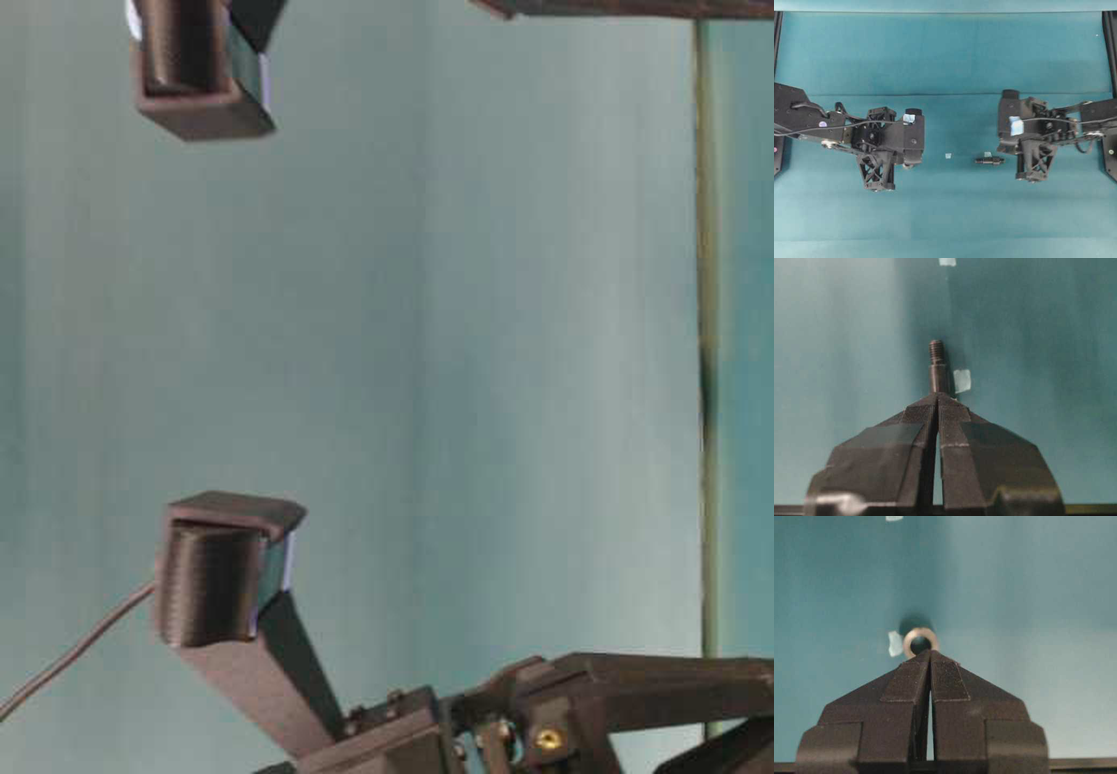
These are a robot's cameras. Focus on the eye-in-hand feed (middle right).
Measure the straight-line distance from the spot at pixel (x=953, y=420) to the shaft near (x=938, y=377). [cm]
Around 14 centimetres, point to point.
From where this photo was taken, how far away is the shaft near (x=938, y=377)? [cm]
Maybe 25 centimetres.
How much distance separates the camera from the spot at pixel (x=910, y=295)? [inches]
Roughly 10 inches.
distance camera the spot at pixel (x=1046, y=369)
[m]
About 0.26 metres from the camera.
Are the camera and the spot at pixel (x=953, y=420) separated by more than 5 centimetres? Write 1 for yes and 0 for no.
1
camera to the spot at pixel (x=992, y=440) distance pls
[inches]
Around 4 inches.
